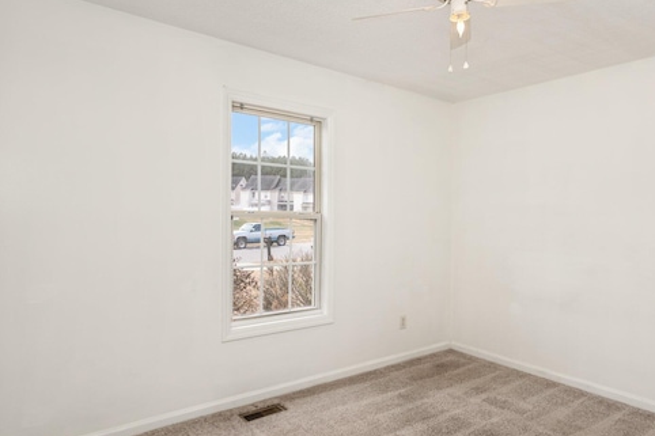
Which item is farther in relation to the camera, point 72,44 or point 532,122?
point 532,122

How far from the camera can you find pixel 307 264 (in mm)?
3869

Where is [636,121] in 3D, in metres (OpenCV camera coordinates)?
(2.32, -0.72, 3.26)

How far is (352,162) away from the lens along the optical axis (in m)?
3.97

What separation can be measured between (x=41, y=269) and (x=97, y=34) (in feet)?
4.56

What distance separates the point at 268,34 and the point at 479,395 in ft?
10.0

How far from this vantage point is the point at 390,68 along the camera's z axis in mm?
3694

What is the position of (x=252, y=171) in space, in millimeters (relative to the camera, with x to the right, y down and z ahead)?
(-561, -349, 3555)

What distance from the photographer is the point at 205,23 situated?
9.90 feet

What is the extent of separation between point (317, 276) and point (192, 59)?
6.24 ft

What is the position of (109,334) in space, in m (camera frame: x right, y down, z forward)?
(-1.29, 0.70, 2.88)

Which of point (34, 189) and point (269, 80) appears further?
point (269, 80)

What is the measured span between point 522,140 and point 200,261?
116 inches

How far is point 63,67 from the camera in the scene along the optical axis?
109 inches

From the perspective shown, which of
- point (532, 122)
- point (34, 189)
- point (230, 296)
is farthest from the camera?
point (532, 122)

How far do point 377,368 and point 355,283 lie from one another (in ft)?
2.65

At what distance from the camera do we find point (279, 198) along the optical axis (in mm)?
3691

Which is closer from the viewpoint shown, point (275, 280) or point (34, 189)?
point (34, 189)

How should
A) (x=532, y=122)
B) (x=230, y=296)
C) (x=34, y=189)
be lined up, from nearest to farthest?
1. (x=34, y=189)
2. (x=230, y=296)
3. (x=532, y=122)

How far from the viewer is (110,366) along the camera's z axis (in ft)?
9.48

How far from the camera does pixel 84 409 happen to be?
9.23 ft

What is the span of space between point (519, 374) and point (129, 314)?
3147mm

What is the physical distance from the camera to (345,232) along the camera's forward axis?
12.9 feet
